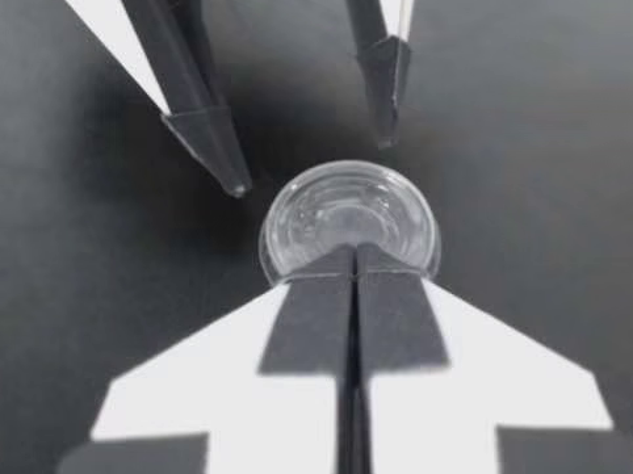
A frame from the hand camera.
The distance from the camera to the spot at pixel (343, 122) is 26 centimetres.
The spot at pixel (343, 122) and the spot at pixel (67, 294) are 10 centimetres apart.
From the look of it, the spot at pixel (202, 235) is 24 centimetres from the camera.
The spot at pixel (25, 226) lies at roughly 24 centimetres from the camera.
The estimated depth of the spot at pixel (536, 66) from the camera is 28 centimetres.
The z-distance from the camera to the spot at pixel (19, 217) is 24 centimetres.
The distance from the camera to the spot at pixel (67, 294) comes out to 23 centimetres.
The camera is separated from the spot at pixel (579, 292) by 23 centimetres.
